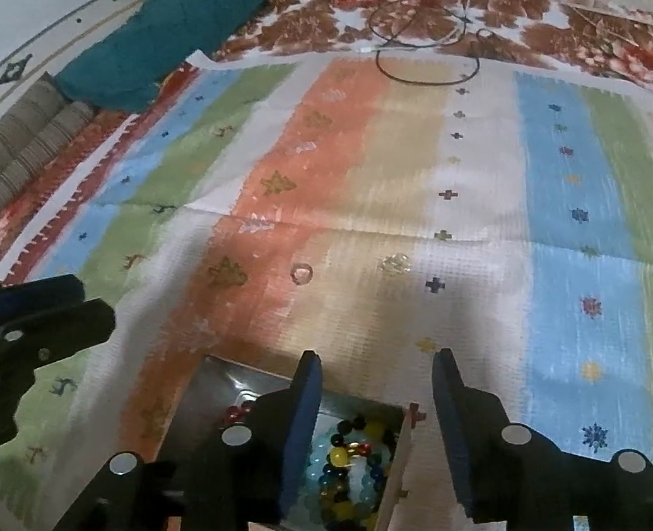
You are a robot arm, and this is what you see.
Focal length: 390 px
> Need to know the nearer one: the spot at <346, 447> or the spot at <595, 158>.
spot at <346, 447>
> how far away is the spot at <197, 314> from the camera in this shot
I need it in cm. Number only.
33.9
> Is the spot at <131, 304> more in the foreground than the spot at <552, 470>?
no
